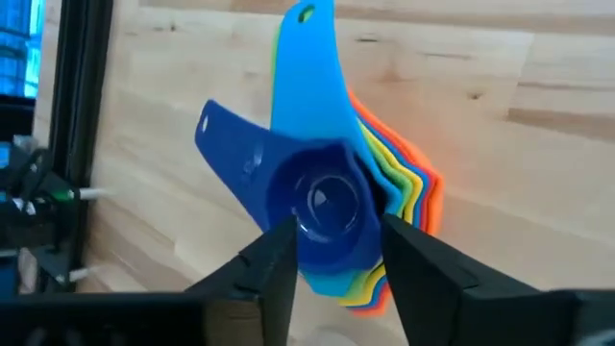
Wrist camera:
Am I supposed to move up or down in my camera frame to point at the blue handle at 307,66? Up.
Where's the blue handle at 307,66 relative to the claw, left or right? Left.
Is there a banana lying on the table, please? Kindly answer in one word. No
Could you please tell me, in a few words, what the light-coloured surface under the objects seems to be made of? Pale wood
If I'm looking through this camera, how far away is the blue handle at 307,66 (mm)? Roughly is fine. 137 mm.
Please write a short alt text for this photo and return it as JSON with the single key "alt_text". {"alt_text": "A robot gripper's dark fingers beside a nested stack of colourful measuring cups on a tabletop."}
